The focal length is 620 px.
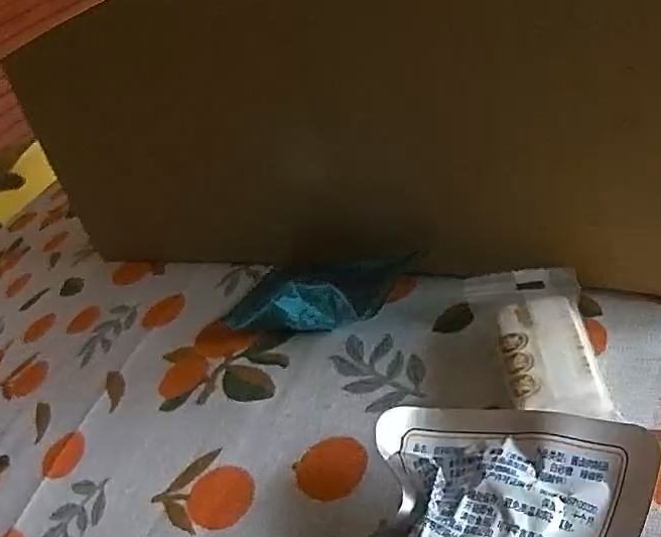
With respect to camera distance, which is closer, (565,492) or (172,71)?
(565,492)

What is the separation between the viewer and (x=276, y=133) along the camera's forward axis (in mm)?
200

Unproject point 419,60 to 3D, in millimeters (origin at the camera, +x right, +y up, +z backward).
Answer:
(21, 56, -159)

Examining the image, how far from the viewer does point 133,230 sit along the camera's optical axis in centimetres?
28.1

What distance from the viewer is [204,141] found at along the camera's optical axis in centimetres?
21.9

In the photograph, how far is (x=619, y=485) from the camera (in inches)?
3.98

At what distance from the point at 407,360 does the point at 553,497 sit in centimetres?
7.8

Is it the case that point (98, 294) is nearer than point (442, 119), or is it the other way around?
point (442, 119)

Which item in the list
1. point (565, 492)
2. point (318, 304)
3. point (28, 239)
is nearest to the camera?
point (565, 492)

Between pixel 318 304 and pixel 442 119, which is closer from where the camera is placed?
pixel 442 119

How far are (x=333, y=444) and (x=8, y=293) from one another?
0.881 ft

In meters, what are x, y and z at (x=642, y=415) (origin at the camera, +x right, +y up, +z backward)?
(0.076, -0.035, -0.135)

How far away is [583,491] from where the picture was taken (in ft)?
0.338

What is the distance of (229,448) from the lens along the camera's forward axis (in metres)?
0.173

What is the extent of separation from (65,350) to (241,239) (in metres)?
0.094

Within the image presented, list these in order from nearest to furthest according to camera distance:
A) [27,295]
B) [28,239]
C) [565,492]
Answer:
1. [565,492]
2. [27,295]
3. [28,239]

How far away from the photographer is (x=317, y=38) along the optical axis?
6.65 inches

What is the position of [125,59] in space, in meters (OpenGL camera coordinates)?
(-0.077, 0.077, -0.210)

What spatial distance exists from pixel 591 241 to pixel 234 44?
0.404ft

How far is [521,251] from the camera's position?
0.595 feet

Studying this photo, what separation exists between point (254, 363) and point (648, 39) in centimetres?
14.9

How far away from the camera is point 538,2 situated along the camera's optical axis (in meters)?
0.132

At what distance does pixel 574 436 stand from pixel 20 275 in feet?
1.129
